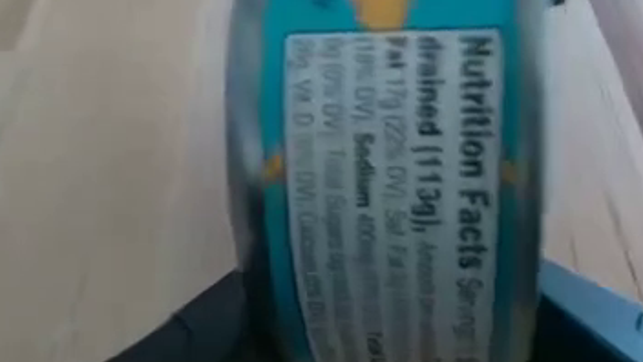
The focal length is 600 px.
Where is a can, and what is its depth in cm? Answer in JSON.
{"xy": [386, 138], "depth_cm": 6.3}
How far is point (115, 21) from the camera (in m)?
0.173
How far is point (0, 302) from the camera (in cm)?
12.4
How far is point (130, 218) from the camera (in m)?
0.138
